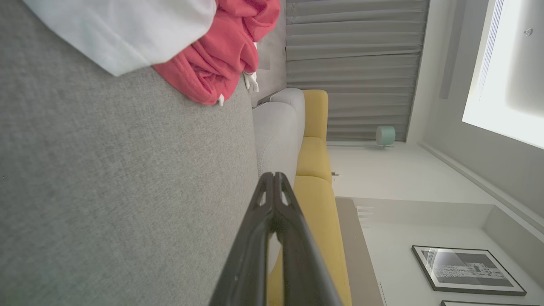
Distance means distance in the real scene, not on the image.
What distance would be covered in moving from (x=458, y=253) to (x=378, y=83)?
8.663ft

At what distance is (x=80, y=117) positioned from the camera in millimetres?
95

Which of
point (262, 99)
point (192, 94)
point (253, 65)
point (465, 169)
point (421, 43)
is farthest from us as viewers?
point (421, 43)

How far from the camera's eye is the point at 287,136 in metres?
1.017

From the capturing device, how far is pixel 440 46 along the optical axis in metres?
2.917

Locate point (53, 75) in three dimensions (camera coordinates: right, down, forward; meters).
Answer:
(-0.094, -0.038, 0.083)

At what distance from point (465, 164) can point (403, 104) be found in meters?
1.318

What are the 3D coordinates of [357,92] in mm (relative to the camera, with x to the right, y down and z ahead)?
(1406, -1159, 3421)

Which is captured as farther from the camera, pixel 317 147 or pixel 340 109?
pixel 340 109

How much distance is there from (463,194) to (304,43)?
290.5cm

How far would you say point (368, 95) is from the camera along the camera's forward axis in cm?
340.9

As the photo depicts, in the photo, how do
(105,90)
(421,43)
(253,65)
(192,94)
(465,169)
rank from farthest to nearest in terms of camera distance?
1. (421,43)
2. (465,169)
3. (253,65)
4. (192,94)
5. (105,90)

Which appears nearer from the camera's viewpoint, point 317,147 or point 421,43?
point 317,147

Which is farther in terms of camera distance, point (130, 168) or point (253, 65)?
point (253, 65)

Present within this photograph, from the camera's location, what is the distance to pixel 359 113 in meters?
3.542

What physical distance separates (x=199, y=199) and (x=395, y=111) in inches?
156.78

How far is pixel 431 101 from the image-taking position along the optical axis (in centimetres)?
322.3

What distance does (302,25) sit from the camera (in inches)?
125.26

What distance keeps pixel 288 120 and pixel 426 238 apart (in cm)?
172.2

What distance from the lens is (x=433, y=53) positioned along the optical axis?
2974 mm

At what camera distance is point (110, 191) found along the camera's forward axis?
0.111 metres

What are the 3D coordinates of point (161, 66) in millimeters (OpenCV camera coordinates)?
(-74, -64, 136)

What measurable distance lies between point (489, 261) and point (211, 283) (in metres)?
2.322
